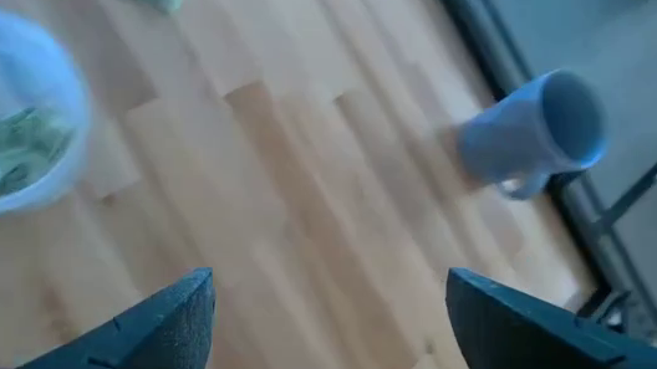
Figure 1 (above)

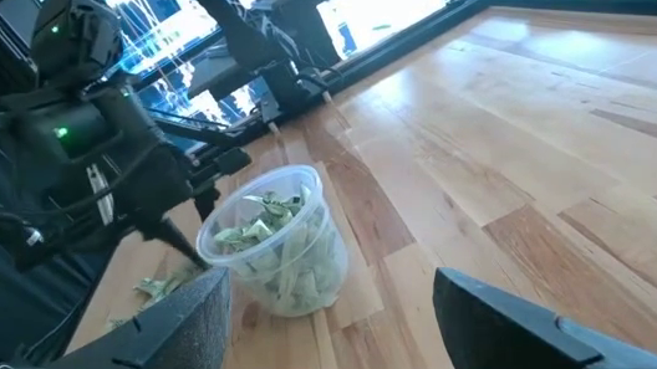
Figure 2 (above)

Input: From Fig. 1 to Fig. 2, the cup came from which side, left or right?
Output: right
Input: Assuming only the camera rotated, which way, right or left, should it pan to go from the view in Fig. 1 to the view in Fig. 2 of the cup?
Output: right
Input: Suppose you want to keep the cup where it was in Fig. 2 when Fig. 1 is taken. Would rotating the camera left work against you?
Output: yes
